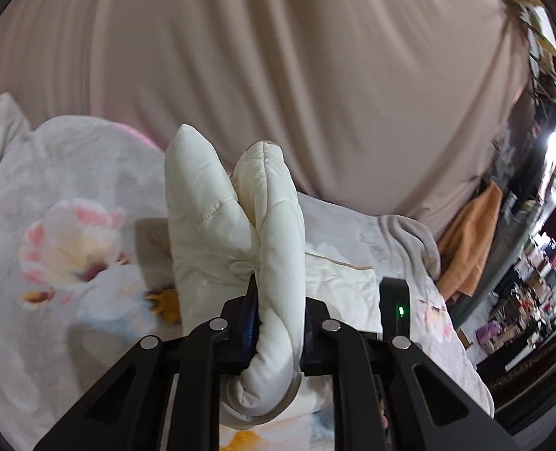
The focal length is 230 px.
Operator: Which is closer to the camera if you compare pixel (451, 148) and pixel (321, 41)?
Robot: Measured from the camera, the closer of pixel (451, 148) and pixel (321, 41) is pixel (321, 41).
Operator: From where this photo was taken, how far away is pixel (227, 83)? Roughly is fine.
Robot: Along the camera's viewing axis, pixel (227, 83) is 38 centimeters out.
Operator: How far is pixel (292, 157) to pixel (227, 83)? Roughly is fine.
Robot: Straight-line distance, pixel (292, 157) to pixel (227, 83): 24 centimeters.
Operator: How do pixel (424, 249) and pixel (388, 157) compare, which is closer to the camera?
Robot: Checking pixel (424, 249) against pixel (388, 157), the one with less depth is pixel (388, 157).
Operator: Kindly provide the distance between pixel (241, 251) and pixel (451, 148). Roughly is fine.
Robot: Between pixel (241, 251) and pixel (451, 148), the distance is 84 centimeters.
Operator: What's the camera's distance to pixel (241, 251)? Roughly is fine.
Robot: Pixel (241, 251) is at a depth of 12 centimeters.
